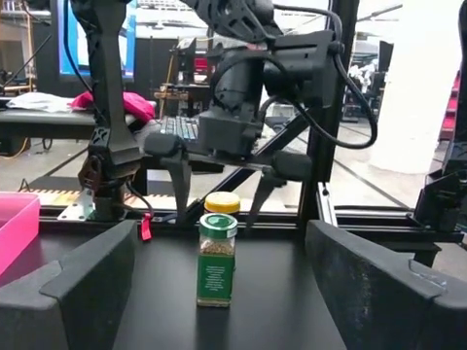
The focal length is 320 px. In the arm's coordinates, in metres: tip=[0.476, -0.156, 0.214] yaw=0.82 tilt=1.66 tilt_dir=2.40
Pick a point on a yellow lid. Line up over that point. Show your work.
Yellow lid: pixel (223, 202)
Going straight down, the gripper lands: below the image
Offset right in the image ≈ 0.032 m
Offset up in the image ≈ 0.294 m
Image right, in the arm's axes = (cos(yaw), sin(yaw)) = (cos(0.82), sin(0.82)) = (0.682, 0.731)
Image up, in the arm's axes = (-sin(yaw), cos(yaw)) = (-0.731, 0.682)
Move = offset right × image right + offset up × image up = 0.032 × (0.682, 0.731) + 0.294 × (-0.731, 0.682) = (-0.193, 0.224) m
Goal = tip + move = (0.476, -0.156) + (-0.193, 0.224) = (0.283, 0.068) m
Distance to move = √((-0.193)² + 0.224²) = 0.296 m
Lined up before the move (within 0.02 m)? 0.296 ≥ 0.02, so no
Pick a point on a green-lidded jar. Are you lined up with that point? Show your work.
Green-lidded jar: pixel (218, 224)
Going straight down, the gripper lands: below the image
Offset right in the image ≈ 0.023 m
Offset up in the image ≈ 0.236 m
Image right, in the arm's axes = (cos(yaw), sin(yaw)) = (cos(0.82), sin(0.82)) = (0.682, 0.731)
Image up, in the arm's axes = (-sin(yaw), cos(yaw)) = (-0.731, 0.682)
Move = offset right × image right + offset up × image up = 0.023 × (0.682, 0.731) + 0.236 × (-0.731, 0.682) = (-0.157, 0.178) m
Goal = tip + move = (0.476, -0.156) + (-0.157, 0.178) = (0.319, 0.022) m
Distance to move = √((-0.157)² + 0.178²) = 0.237 m
Lined up (within 0.02 m)? 0.237 ≥ 0.02, so no
